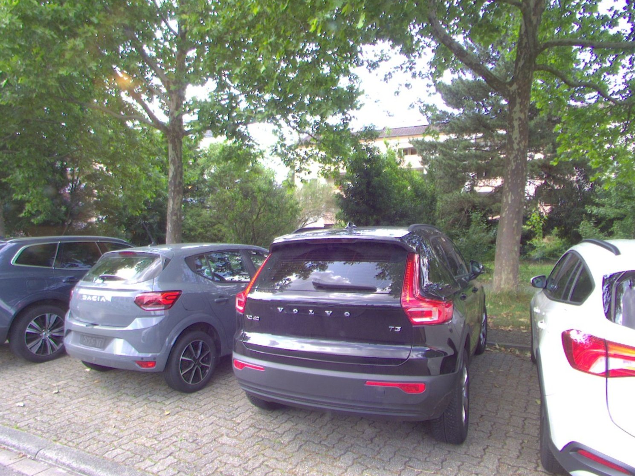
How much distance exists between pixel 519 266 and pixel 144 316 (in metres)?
7.46

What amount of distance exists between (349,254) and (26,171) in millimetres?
14880

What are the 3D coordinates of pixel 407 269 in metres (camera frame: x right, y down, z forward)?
(0.63, 0.21, 2.95)

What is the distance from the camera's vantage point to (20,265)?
5353mm

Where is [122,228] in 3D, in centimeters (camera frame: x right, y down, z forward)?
(-1436, -69, 3051)

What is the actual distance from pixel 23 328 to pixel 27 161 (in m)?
12.8

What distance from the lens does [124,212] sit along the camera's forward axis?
89.4 feet

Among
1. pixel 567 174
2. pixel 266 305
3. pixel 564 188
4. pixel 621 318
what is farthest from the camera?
pixel 564 188

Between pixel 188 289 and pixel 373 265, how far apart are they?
2.20 m

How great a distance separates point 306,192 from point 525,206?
23.9 m

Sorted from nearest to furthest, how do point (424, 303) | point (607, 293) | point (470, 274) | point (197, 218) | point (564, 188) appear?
point (607, 293) < point (424, 303) < point (470, 274) < point (564, 188) < point (197, 218)

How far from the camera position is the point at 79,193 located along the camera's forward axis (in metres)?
25.3

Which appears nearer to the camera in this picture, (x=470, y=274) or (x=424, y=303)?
(x=424, y=303)

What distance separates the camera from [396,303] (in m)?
2.70

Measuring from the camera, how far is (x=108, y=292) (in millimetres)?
4111

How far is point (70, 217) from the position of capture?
84.2ft

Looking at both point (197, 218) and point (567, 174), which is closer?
point (567, 174)

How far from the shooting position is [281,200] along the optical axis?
856 inches

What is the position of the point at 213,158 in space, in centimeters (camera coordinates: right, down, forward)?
(-220, -163, 890)

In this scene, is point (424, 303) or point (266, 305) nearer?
point (424, 303)

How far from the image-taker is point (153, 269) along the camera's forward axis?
162 inches

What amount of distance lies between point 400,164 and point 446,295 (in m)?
16.3

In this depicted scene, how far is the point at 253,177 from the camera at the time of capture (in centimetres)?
1697
